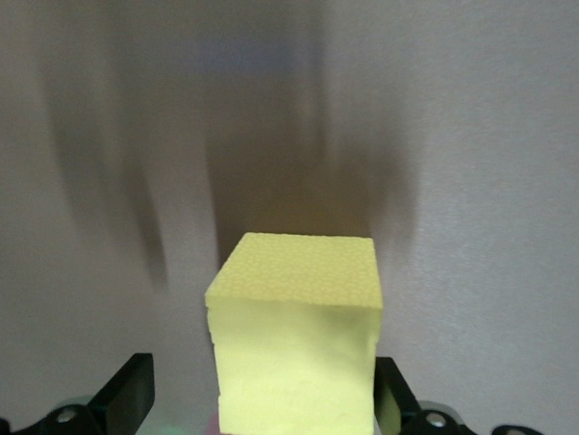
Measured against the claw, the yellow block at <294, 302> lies right.
